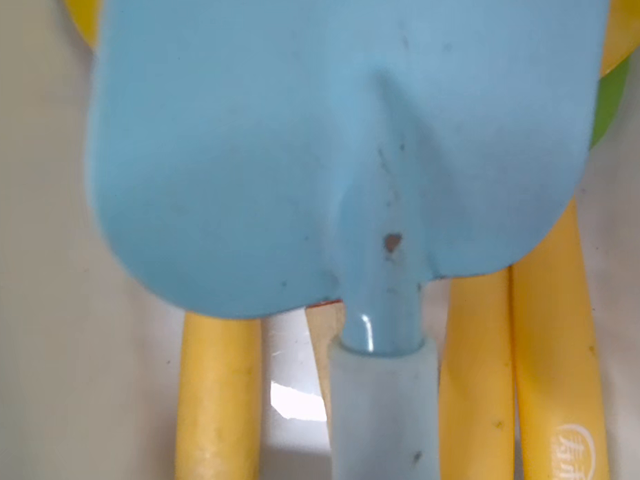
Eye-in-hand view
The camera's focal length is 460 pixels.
Query: Along the viewing direction, how far away is the spot at pixel column 361, row 56?
A. 22 cm B. 4 cm C. 12 cm D. 7 cm
Result: D. 7 cm
Query: distance camera the spot at pixel column 324, row 128
A. 14 cm B. 7 cm C. 2 cm D. 4 cm
Result: B. 7 cm
Query: Estimate how far from the lens the spot at pixel column 246, row 447 is.
A. 32 cm B. 21 cm C. 13 cm
Result: C. 13 cm
Query: How far apart are the spot at pixel column 361, row 56 and the spot at pixel column 226, row 50 in real space, point to point? Report lengths in centimeters. Round it.
Result: 2 cm.
Query: how far away is the spot at pixel column 334, row 51 from the camera in this shot
Report lengths in centimeters. Round it.
Result: 7 cm.
